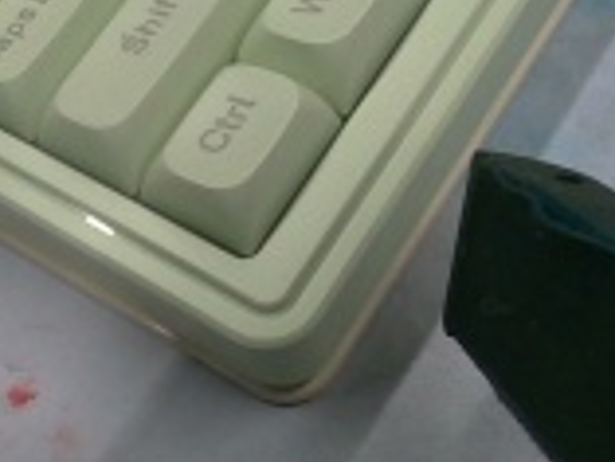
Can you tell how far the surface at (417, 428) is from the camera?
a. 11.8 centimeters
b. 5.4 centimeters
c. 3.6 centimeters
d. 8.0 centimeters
a
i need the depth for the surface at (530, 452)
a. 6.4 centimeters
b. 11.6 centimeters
b
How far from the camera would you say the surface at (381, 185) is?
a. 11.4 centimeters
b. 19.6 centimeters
a
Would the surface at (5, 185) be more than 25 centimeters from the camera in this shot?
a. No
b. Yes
a
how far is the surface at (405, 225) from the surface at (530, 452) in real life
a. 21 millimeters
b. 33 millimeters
b
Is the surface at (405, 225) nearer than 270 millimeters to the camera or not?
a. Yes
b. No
a
